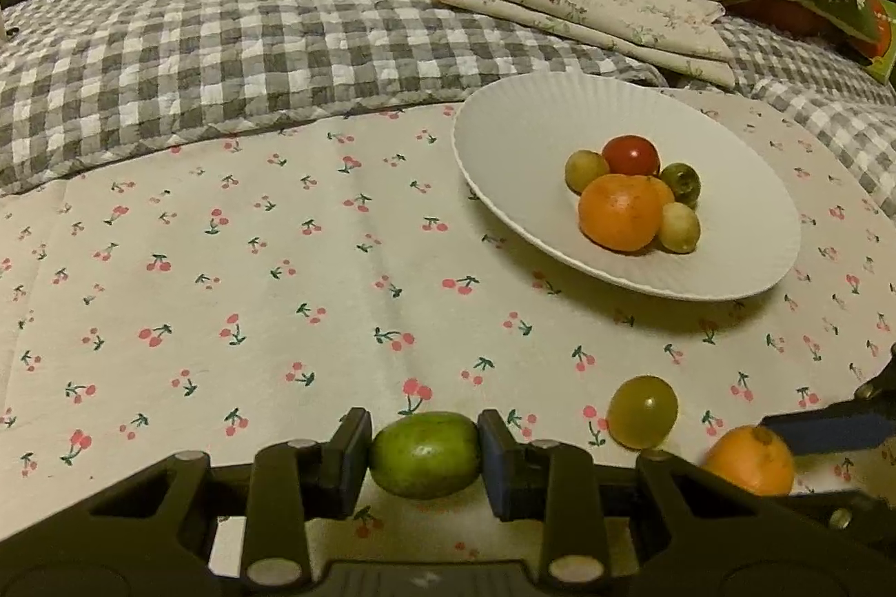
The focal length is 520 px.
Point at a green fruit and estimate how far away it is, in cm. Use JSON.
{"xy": [429, 454], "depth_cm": 14.0}
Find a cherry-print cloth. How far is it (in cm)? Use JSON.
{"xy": [226, 295], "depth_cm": 23.4}
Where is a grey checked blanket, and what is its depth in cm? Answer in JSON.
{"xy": [130, 62], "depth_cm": 29.6}
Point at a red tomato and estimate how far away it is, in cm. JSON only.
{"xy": [628, 155], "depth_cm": 27.8}
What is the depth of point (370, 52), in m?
0.336
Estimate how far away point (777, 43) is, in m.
0.466
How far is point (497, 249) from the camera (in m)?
0.263
